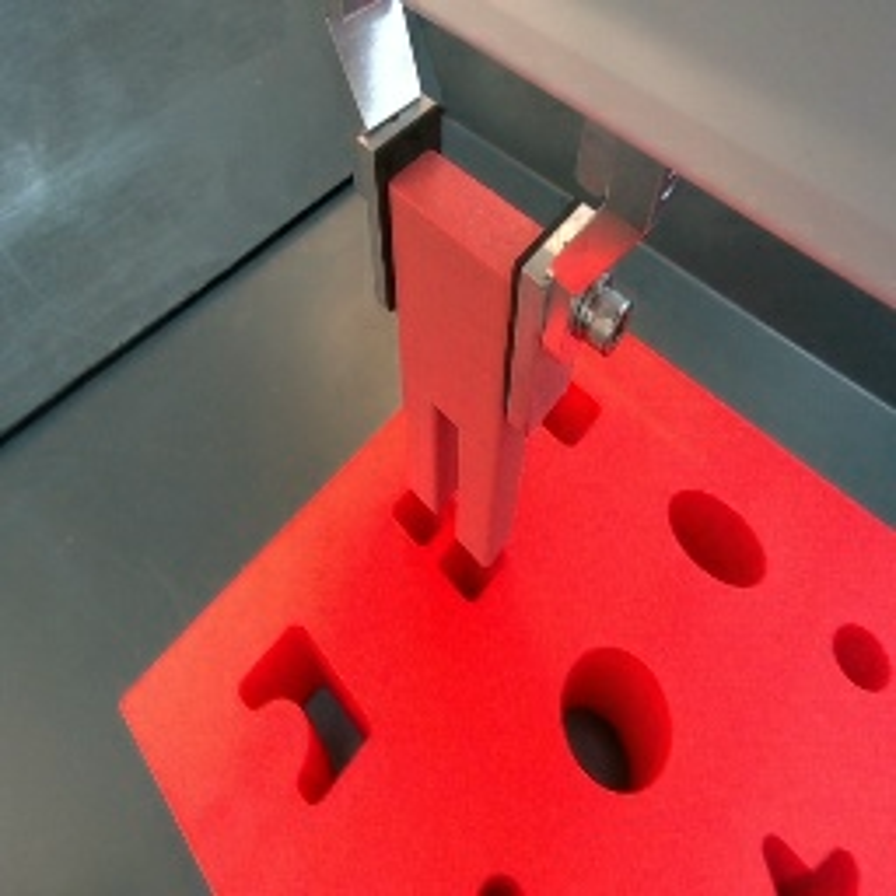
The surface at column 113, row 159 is fifty-two millimetres above the table.
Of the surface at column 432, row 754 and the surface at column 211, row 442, the surface at column 432, row 754 is higher.
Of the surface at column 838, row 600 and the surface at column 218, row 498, the surface at column 218, row 498 is lower.
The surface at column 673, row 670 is fifty-one millimetres above the table.
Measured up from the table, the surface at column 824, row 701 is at fifty-one millimetres.
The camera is two hundred thirty-one millimetres above the table.
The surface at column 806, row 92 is one hundred ninety-nine millimetres above the table.
